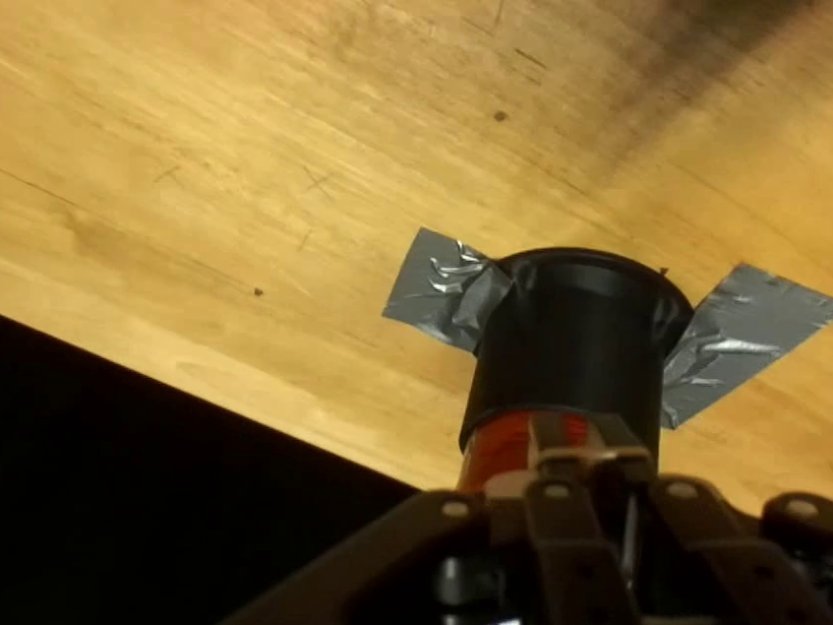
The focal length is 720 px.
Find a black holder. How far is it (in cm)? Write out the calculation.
Pixel: (571, 344)
Edge pixels: (477, 342), (664, 369)
Apparent span = sqrt((664 - 477)**2 + (369 - 342)**2) = 189 px
True span ~ 7.7 cm
Distance = focal length * true span / apparent span = 720 * 7.7 / 189 = 29.3 cm
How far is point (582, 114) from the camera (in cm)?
23.6
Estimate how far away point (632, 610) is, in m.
0.089
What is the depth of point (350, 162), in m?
0.274
